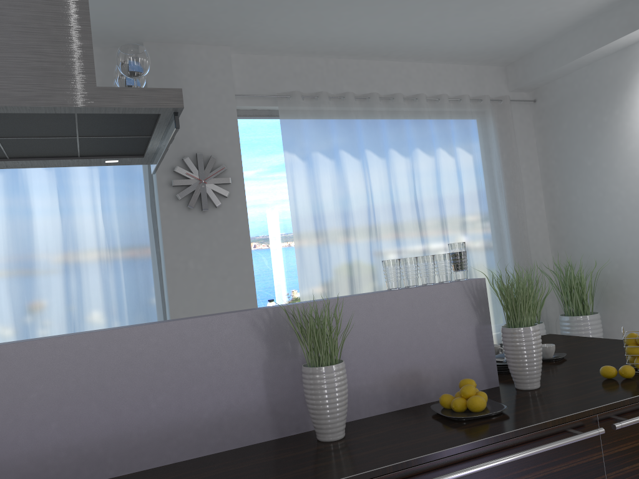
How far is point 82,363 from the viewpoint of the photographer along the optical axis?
5.53 ft

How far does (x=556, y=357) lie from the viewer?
8.74 ft

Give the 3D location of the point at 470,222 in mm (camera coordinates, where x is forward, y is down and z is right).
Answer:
(5947, -184, 1626)

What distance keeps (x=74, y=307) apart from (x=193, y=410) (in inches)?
118

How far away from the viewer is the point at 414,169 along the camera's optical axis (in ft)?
18.8

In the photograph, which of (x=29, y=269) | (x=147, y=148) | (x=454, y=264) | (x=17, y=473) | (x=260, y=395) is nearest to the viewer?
(x=17, y=473)

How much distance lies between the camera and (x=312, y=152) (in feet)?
17.4

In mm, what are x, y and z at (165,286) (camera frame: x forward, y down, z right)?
(4721, 402, -1318)

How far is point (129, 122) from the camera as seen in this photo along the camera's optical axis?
2074 mm

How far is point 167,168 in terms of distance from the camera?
4677mm

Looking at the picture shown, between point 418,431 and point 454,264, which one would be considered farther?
point 454,264

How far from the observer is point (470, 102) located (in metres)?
6.10

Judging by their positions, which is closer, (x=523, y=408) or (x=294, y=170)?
(x=523, y=408)

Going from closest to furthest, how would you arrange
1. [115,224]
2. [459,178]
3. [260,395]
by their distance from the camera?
[260,395]
[115,224]
[459,178]

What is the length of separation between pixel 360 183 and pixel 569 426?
3.84 meters

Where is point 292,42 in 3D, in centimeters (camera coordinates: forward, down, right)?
(505, -180, -25)

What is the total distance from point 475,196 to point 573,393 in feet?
13.5

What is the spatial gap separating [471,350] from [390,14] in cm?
343

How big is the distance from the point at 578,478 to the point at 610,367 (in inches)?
22.4

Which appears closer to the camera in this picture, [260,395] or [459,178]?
[260,395]

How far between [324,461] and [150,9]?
3.72 meters

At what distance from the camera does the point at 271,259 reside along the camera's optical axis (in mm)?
5243

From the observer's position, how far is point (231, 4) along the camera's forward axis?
4233 mm
